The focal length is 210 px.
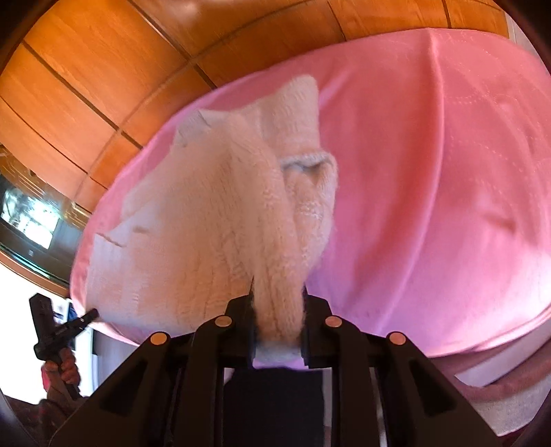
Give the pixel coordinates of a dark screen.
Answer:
(27, 220)

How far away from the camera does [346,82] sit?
0.804 ft

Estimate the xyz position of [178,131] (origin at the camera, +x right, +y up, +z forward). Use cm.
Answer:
(-17.6, 19.2, 35.3)

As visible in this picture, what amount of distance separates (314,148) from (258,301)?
0.13 meters

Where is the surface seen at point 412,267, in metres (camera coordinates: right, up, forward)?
(0.094, -0.025, 0.115)

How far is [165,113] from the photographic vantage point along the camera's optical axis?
1.811ft

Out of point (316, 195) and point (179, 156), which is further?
point (179, 156)

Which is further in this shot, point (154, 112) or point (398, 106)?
point (154, 112)

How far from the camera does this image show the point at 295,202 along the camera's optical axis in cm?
14.0

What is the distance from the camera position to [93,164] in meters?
0.65

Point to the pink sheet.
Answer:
(431, 189)

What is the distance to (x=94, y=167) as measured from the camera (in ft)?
2.18

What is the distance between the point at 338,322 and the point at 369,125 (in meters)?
0.21

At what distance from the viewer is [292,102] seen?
186 millimetres

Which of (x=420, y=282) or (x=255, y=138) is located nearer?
(x=420, y=282)

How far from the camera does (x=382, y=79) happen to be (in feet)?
0.71

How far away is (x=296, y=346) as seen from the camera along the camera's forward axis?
3.44 inches

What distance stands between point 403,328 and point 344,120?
222 mm

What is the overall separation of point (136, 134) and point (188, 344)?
0.79 metres
